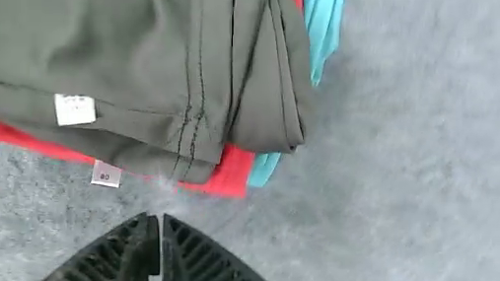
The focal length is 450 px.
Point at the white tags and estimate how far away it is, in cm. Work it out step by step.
Pixel: (75, 109)
Opposite edges: (55, 109), (95, 109)
Span in pixels = 95 − 55 = 40 px
Real span ≈ 1.6 cm
Distance = focal length × real span ÷ span in pixels = 450 × 1.6 ÷ 40 = 18.0 cm
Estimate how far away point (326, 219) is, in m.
0.322
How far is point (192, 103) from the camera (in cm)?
19.0
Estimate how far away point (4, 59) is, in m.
0.183
